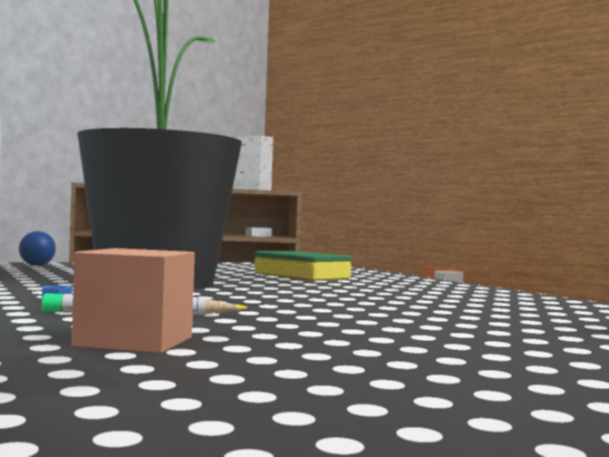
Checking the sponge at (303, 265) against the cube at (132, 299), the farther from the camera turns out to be the sponge.
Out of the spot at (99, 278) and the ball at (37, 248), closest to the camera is the spot at (99, 278).
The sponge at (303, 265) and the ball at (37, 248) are 29.5 centimeters apart.
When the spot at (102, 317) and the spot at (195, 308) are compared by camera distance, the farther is the spot at (195, 308).
